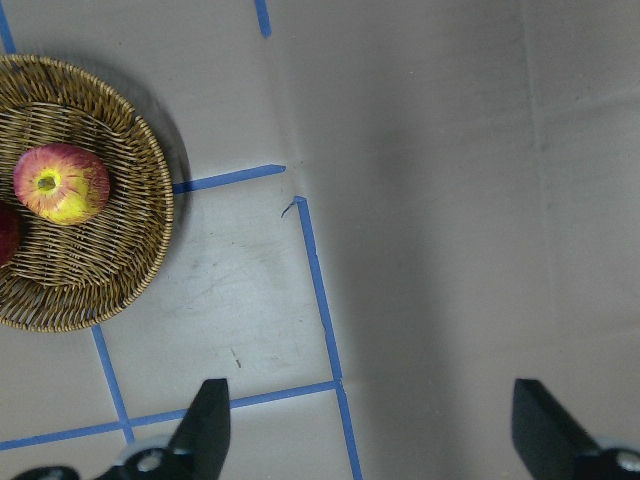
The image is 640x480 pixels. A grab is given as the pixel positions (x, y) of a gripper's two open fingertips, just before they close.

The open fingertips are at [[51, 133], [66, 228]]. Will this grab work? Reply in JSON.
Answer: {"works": true}

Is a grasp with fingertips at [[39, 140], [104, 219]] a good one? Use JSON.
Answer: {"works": true}

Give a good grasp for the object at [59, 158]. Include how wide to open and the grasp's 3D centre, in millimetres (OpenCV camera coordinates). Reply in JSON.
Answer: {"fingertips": [[54, 132], [85, 230]], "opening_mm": 90, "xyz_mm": [-234, -51, 421]}

